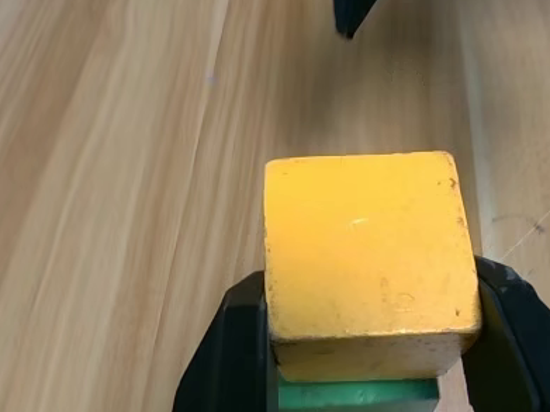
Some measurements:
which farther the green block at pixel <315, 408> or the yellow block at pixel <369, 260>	The green block.
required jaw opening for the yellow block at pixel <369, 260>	4.0 cm.
